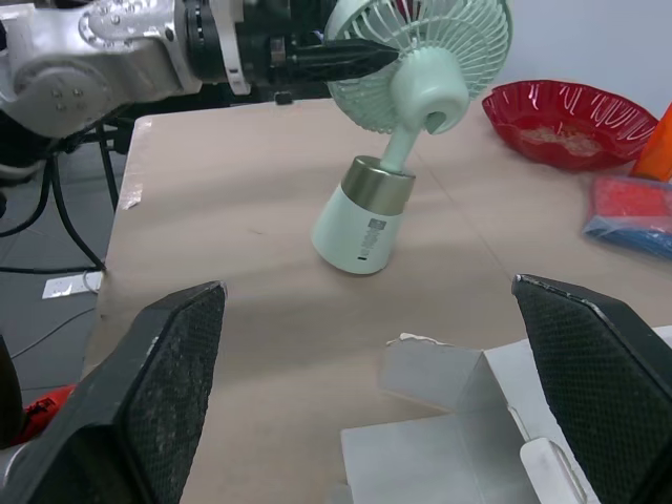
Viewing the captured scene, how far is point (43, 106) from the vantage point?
261mm

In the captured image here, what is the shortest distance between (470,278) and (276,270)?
183mm

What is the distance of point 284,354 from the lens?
0.326 metres

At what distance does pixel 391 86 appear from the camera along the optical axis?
1.004 feet

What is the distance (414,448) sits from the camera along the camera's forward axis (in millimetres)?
276

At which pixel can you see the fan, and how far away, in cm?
(408, 95), 29.1 cm

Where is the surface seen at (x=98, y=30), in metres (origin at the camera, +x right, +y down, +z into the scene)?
(-0.145, -0.136, 0.250)

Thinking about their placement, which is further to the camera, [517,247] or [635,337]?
[517,247]

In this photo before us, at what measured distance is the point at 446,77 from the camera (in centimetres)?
28.6

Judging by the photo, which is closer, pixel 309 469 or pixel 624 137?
pixel 309 469

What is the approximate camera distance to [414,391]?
29.9cm

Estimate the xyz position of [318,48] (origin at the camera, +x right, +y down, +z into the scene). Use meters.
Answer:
(-0.012, -0.135, 0.270)

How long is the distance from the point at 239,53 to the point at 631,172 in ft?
1.607

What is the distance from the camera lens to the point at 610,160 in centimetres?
50.1

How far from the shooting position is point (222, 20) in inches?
9.99

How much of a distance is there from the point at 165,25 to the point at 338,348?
0.252 m

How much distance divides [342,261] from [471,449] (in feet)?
0.590
